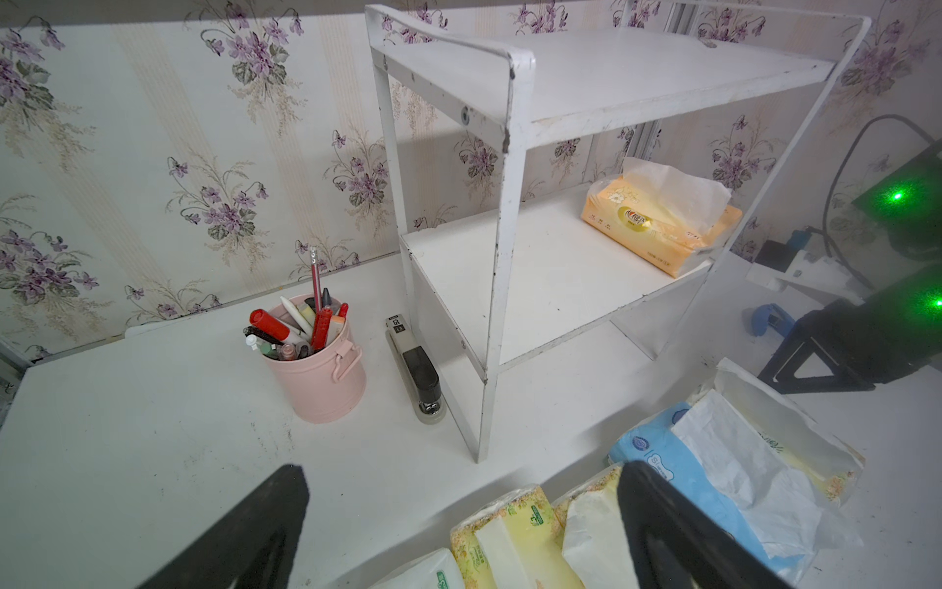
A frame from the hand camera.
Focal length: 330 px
Operator: When handing tools across in bottom-to-top image order, which of the yellow tissue pack at (623, 211) or the blue tissue pack at (649, 442) passes over last?
Robot: the yellow tissue pack
Operator: If the gripper moved sideways into the blue tissue pack at (649, 442), which side of the gripper, right or left, would trail behind the contact, as the camera sees it?
Robot: left
